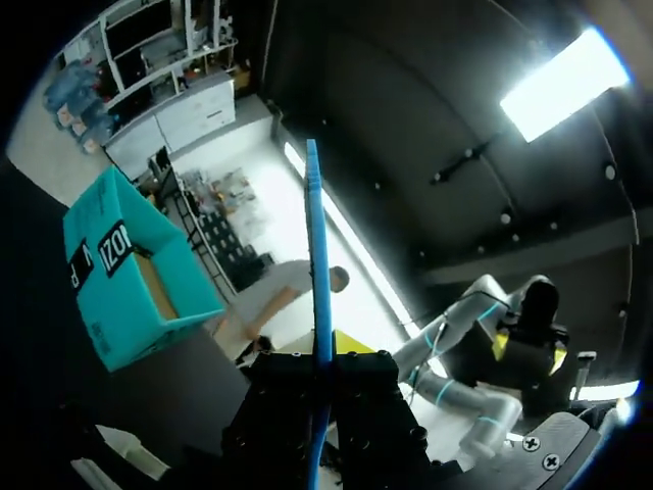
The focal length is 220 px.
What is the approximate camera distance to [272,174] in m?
3.475

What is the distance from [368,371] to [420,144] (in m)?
2.643

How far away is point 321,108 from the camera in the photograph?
301.6 cm

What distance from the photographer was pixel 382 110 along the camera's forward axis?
2221mm

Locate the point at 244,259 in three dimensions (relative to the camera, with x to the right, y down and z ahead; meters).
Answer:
(-1.060, 0.121, 2.628)

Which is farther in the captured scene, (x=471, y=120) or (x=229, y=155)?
(x=229, y=155)

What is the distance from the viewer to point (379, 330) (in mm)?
3331

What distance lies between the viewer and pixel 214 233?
8.427 feet

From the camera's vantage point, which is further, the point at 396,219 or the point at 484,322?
the point at 396,219

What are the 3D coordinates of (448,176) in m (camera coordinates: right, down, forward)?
(1.373, -0.840, 2.059)

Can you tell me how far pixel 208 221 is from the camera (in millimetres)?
2584

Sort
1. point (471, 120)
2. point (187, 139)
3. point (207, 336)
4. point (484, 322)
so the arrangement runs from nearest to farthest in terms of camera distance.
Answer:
point (484, 322) → point (207, 336) → point (471, 120) → point (187, 139)

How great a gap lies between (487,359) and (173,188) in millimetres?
6811

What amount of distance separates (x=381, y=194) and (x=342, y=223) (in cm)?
79.4

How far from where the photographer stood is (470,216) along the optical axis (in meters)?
2.101

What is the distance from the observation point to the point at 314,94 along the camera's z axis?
2.887 metres

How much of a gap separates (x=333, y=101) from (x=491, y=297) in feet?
10.978

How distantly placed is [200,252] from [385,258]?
9.225ft

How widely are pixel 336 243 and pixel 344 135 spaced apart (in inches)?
69.21

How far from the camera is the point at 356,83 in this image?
7.148 ft

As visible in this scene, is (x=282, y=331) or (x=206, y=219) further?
(x=282, y=331)

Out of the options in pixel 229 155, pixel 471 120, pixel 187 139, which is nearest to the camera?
pixel 471 120

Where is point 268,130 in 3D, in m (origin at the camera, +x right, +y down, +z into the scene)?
(-1.047, -2.165, 3.356)
